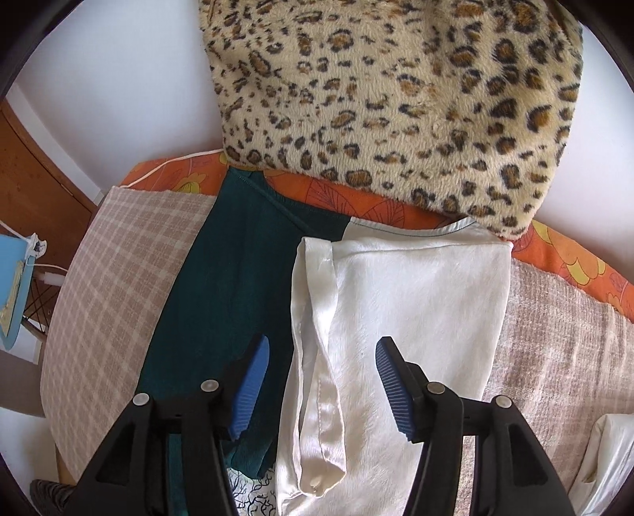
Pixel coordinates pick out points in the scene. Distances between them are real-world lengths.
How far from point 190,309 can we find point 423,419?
207 mm

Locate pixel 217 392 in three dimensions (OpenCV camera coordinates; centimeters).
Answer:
(-3.4, 3.9, 7.0)

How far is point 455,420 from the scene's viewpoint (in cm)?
5.6

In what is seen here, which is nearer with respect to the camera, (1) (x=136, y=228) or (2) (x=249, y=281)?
(2) (x=249, y=281)

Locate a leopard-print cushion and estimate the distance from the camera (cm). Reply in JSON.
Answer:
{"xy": [396, 87], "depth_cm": 14.6}

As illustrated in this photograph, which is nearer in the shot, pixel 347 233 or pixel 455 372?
pixel 455 372

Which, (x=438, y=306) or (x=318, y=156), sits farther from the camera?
(x=318, y=156)

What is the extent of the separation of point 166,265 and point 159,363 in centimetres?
11.1

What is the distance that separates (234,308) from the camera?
0.195 meters

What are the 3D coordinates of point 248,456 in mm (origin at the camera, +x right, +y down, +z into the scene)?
(-55, 139, 144)

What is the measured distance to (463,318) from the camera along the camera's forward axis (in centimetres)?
16.5

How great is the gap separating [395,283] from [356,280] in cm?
2.9

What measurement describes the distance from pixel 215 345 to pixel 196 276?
0.072 metres

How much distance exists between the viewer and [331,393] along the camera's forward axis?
0.156m

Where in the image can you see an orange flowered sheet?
[566,261]

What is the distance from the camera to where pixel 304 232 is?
0.689 feet

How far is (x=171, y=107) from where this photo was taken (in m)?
0.336

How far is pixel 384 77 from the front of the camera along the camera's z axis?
143 millimetres

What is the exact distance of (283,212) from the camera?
0.218 m
